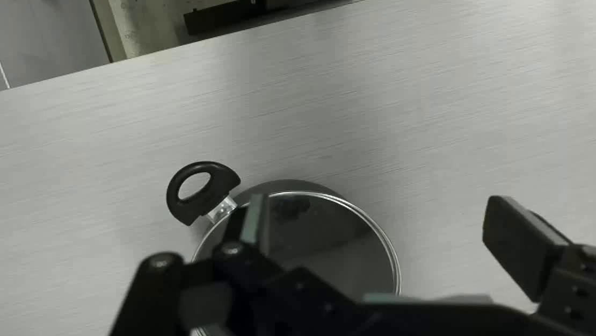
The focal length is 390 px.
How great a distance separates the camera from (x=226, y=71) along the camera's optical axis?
0.518 metres

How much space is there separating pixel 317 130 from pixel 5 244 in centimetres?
45.0

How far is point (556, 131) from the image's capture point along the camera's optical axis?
569mm

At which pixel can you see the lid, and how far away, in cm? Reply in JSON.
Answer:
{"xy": [333, 244], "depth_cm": 48.2}

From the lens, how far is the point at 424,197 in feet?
1.876

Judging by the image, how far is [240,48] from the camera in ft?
1.686

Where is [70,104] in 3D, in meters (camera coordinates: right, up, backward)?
(-0.292, 0.081, -0.507)

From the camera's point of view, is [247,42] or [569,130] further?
[569,130]

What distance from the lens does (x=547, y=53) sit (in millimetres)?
547

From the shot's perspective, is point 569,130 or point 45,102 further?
point 569,130

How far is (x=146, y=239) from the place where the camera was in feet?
1.804

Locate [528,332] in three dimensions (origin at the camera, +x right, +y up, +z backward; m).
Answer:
(0.047, -0.033, -0.080)

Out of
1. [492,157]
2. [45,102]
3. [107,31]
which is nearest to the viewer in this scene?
[45,102]

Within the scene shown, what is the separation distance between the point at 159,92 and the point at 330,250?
300 millimetres

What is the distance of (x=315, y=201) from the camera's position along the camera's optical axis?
1.467ft

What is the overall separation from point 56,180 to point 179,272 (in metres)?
0.508

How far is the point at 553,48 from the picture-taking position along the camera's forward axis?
1.791 feet

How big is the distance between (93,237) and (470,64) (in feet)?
1.872
